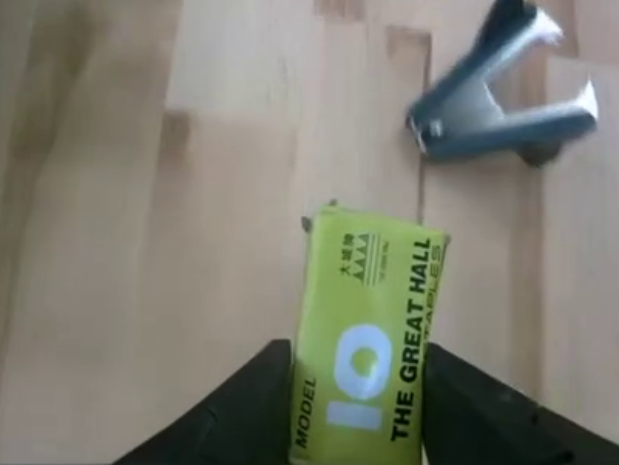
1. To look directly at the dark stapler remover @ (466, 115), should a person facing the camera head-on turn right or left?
left
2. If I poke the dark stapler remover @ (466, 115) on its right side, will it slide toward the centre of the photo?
yes
